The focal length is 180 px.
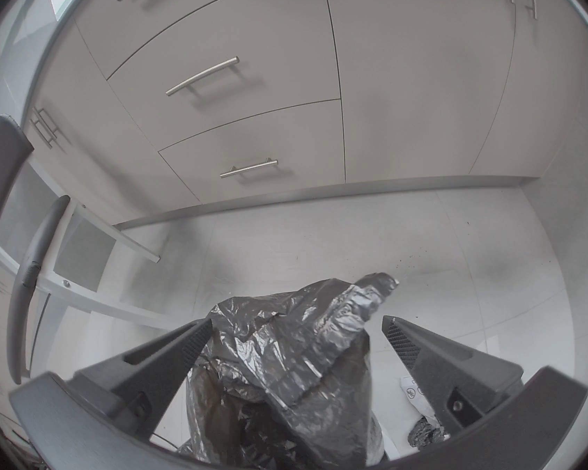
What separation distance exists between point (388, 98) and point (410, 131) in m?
0.09

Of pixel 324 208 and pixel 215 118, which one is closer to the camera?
pixel 215 118

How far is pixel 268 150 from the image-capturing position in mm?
376

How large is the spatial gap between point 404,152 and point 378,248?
25.3 cm

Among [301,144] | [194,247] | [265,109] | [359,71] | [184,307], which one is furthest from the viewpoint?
[194,247]

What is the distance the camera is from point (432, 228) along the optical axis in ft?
1.46

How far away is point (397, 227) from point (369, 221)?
83 millimetres

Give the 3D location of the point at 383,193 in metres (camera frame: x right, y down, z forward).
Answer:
(0.295, -0.136, 0.548)

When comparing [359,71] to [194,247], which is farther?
[194,247]

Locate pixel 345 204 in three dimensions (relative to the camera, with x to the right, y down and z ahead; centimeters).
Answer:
(16.3, -9.6, 55.8)

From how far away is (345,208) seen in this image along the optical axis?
552mm

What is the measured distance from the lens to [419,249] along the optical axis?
16.90 inches

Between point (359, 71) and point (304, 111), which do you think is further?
point (304, 111)

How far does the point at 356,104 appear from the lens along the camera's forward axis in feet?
0.89

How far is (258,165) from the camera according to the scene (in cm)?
39.9

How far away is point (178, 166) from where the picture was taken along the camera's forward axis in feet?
1.35

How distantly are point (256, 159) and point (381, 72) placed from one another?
31.1cm

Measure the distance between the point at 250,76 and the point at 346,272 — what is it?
0.47 metres

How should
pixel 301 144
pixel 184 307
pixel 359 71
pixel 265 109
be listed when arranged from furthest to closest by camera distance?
pixel 184 307 → pixel 301 144 → pixel 265 109 → pixel 359 71

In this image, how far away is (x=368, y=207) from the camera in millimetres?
535

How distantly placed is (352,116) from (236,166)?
290 millimetres

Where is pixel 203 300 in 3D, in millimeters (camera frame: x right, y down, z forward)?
(-277, 201, 499)

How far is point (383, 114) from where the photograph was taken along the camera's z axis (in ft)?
0.92
